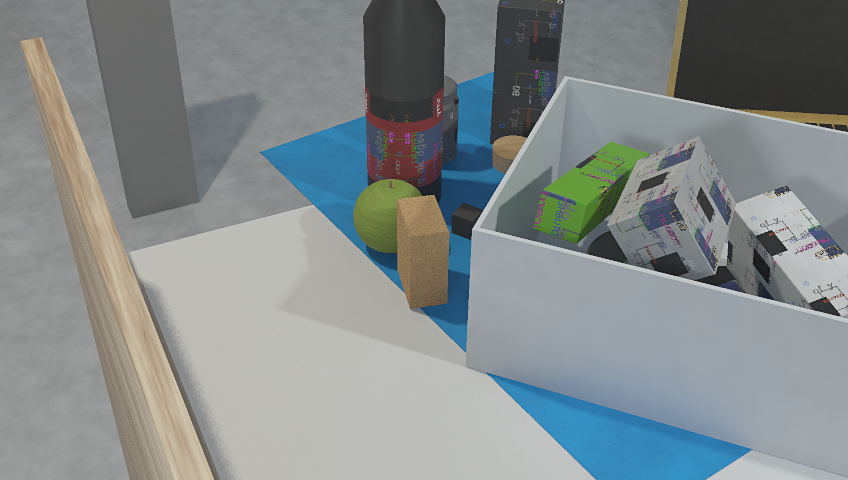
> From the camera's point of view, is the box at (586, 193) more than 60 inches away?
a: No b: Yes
a
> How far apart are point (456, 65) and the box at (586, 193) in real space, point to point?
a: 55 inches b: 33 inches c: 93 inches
c
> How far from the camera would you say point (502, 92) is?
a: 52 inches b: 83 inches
a
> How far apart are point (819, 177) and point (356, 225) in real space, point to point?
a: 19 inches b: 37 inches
a
